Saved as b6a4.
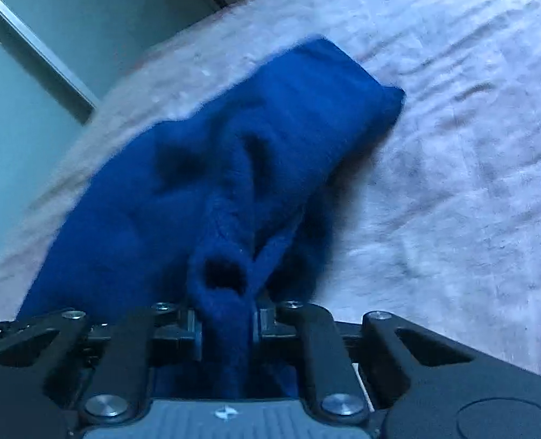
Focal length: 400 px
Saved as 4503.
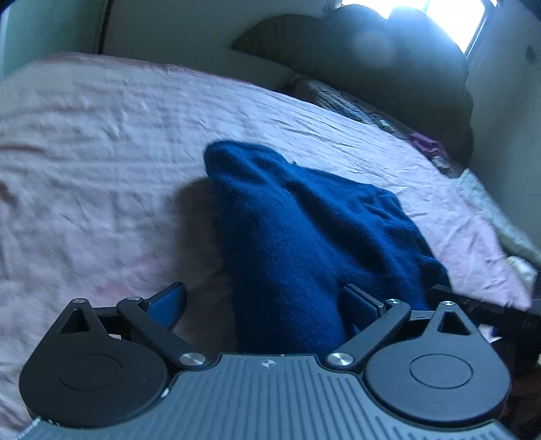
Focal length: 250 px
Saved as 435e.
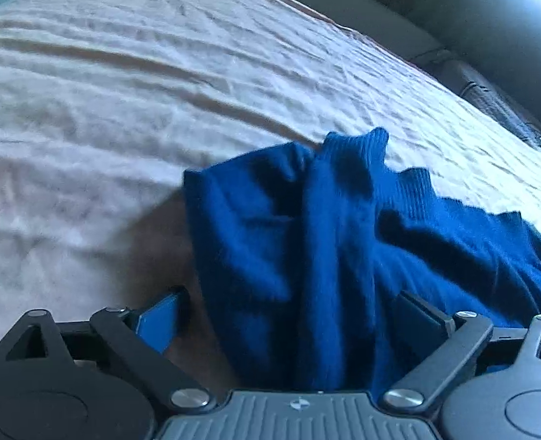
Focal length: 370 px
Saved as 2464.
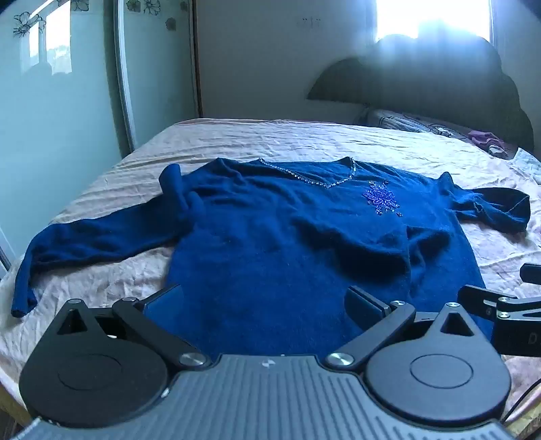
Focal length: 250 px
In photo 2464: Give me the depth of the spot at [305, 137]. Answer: 0.646 m.
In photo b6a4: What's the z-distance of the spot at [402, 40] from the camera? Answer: 0.255 m.
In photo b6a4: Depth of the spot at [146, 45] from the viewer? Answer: 1.197 m.
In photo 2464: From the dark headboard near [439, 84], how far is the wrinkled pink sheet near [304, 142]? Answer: 1.443 m.
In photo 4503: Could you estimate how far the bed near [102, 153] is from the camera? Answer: 0.196 m.
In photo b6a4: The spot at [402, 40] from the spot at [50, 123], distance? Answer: 0.981 m.
